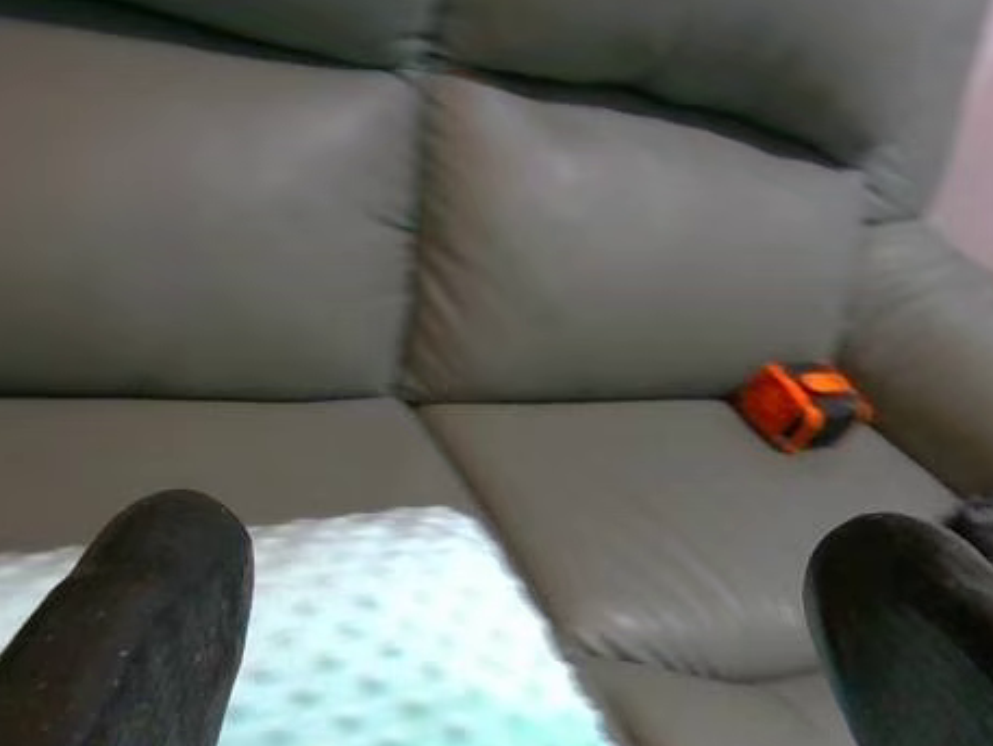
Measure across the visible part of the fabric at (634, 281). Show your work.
Actual span ~ 28.8 cm
Opposite edges: (623, 397), (651, 107)
Span in the image = sqrt((651 - 623)**2 + (397 - 107)**2) = 291 px
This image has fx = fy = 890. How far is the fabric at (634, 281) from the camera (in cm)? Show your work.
Distance from the camera = focal length * actual span / span in the image = 890 * 28.8 / 291 = 88.1 cm
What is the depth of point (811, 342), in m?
1.023
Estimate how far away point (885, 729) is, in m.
0.088
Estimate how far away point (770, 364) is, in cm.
96.4
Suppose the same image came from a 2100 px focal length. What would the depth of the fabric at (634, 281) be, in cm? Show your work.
Distance from the camera = focal length * actual span / span in the image = 2100 * 28.8 / 291 = 207.8 cm
